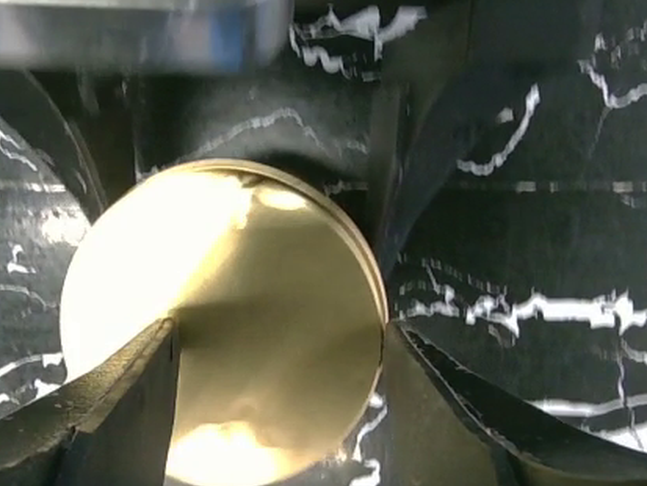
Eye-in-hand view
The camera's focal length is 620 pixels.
In this image, the depth of the surface at 386,173 is roughly 169 millimetres.
From where the picture was taken, the surface at 79,232 is about 220 millimetres away.
Of the surface at 353,325 and the surface at 491,439, the one farther from the camera is the surface at 353,325.
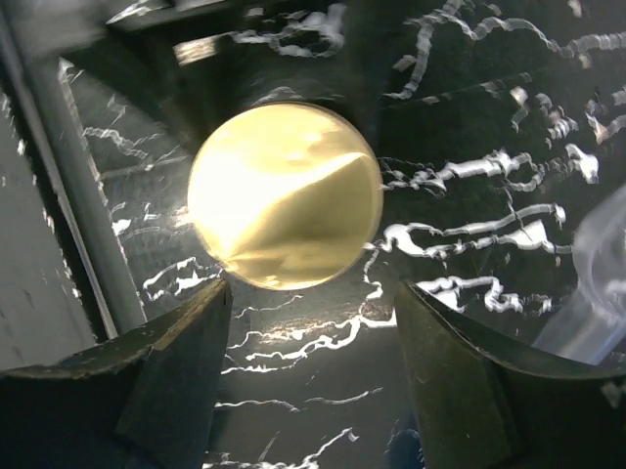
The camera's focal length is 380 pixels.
In this image, the depth of the surface at 220,101 is roughly 224 millimetres.
From where the picture was taken, the surface at 327,251 is about 167 millimetres away.
Of the surface at 10,270 and the surface at 538,180, the one farther from the camera is the surface at 10,270.
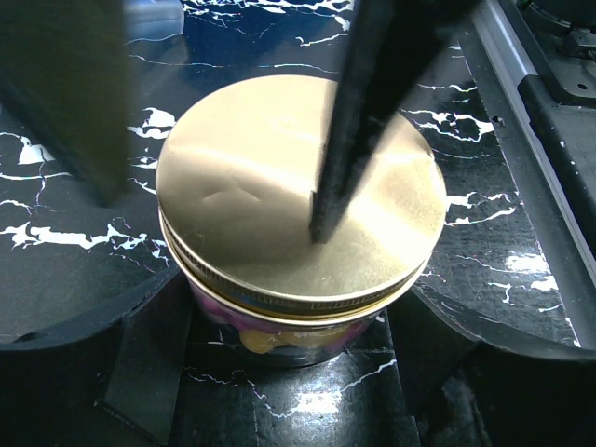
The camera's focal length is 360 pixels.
In this image, the depth of the surface at 249,138 is roughly 102 millimetres.
From where the picture was taken, the surface at 287,251 is about 86 millimetres away.
Of the surface at 98,363 and the surface at 559,167, the one farther from the camera is the surface at 559,167.
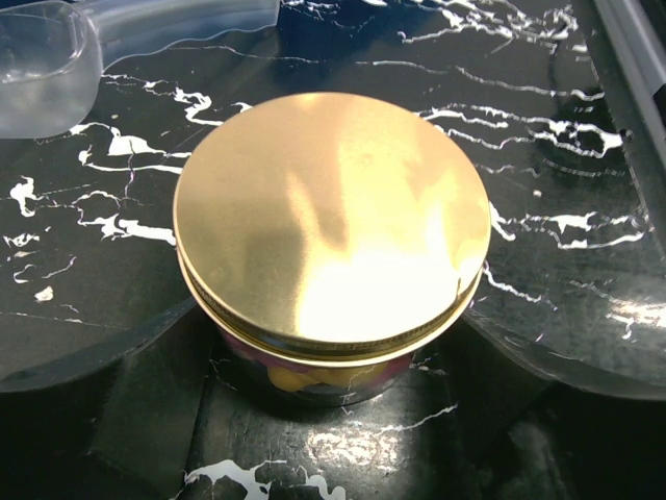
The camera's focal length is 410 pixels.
In this image, the depth of the surface at 149,159 is roughly 192 millimetres.
From where the picture was taken, the surface at 495,380 is about 95 millimetres away.
Of the surface at 368,282 and the surface at 577,161, the one farther from the camera is the surface at 577,161.
